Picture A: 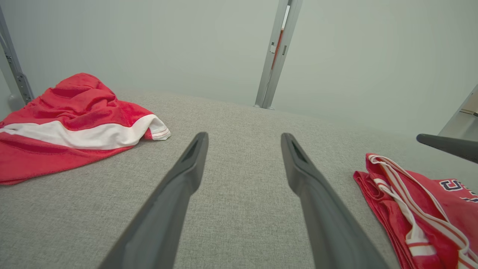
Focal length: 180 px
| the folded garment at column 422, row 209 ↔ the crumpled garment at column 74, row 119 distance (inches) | 18.1 |
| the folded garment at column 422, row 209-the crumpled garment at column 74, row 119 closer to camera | folded garment |
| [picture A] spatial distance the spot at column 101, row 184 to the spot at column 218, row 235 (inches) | 5.8 |
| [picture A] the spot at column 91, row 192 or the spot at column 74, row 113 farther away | spot at column 74, row 113 |
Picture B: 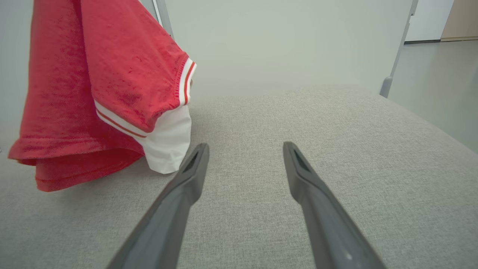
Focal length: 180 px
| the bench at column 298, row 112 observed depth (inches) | 14.2 |
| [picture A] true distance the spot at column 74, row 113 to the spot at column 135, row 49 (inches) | 20.5 |
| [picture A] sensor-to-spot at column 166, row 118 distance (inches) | 13.5 |
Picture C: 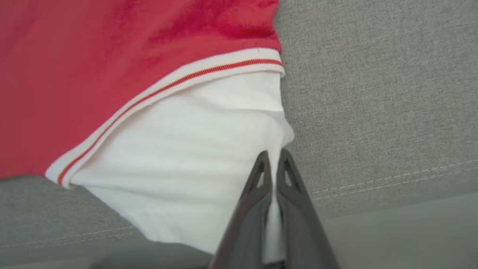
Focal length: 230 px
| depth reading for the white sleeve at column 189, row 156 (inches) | 5.9 |
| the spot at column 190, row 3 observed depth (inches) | 5.8 |
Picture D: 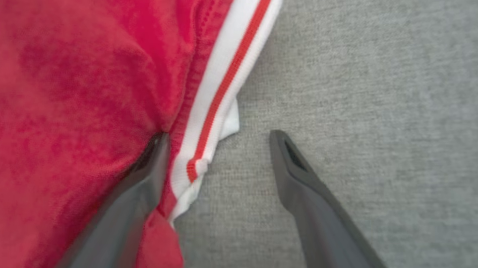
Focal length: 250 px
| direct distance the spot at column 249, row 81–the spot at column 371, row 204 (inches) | 2.5 |
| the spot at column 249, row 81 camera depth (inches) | 4.3 |
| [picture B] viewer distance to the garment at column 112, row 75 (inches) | 6.9 |
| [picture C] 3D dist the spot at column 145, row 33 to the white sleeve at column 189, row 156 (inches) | 3.3 |
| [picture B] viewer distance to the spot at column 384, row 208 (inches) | 7.5 |
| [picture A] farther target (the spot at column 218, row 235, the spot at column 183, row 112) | spot at column 183, row 112 |
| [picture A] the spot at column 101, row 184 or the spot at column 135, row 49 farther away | spot at column 135, row 49 |
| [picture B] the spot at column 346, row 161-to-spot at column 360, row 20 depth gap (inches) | 18.7 |
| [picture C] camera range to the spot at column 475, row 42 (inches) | 5.2 |
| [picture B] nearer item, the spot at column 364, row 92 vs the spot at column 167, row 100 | spot at column 167, row 100 |
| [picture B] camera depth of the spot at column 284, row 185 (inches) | 8.8 |
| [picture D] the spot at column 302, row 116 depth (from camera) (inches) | 4.0 |
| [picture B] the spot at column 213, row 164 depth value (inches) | 10.1 |
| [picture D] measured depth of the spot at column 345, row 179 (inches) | 3.7 |
